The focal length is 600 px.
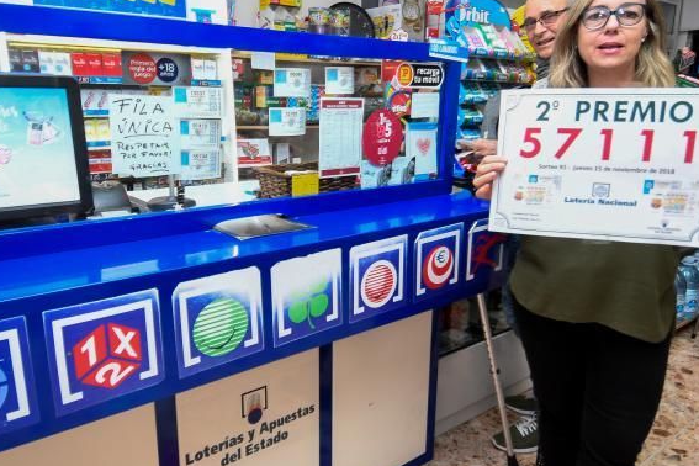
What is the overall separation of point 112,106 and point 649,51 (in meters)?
1.38

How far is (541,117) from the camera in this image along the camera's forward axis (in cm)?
151

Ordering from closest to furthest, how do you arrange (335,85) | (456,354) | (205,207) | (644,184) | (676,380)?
(644,184) → (205,207) → (335,85) → (456,354) → (676,380)

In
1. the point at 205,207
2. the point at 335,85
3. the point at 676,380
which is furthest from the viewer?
the point at 676,380

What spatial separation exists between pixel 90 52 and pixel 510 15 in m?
3.52

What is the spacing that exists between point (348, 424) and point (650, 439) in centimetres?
155

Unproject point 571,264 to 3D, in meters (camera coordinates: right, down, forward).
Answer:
(0.57, 0.08, 1.54)

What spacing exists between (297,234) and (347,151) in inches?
22.9

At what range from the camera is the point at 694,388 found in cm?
329

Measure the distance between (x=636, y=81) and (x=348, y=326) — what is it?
3.31ft

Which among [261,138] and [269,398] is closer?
[269,398]

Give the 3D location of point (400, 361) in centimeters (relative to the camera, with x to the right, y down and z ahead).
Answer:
(20, 50, 232)

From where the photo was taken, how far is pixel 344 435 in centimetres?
219

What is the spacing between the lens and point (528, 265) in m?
1.68

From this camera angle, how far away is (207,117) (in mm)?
1854

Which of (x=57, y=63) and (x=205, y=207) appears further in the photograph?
(x=57, y=63)

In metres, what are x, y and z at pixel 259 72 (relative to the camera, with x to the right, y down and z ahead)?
(-0.38, -0.68, 2.57)

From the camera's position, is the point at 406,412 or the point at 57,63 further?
the point at 57,63

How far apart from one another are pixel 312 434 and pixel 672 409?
2.06 m

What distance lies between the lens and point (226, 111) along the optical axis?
3.86m

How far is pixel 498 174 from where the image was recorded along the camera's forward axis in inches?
62.2

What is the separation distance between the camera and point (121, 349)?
4.30 feet

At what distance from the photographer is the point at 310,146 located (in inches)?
93.7
